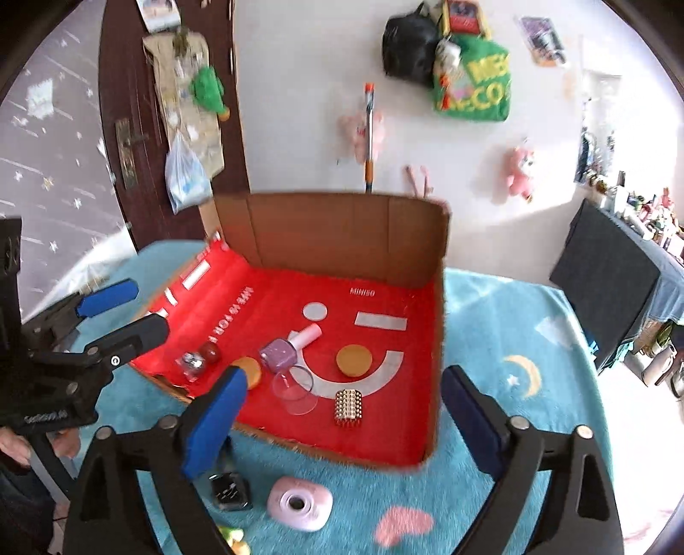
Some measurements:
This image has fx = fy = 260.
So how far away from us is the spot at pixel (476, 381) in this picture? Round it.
Approx. 10in.

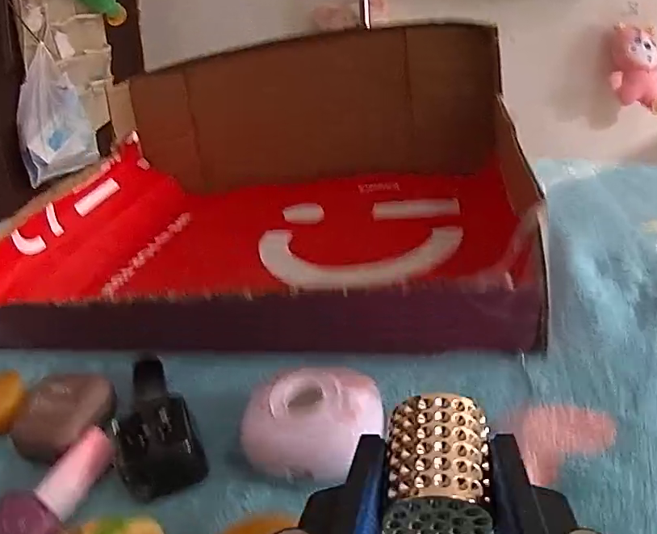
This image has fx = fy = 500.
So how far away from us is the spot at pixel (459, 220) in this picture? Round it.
Approx. 13in.

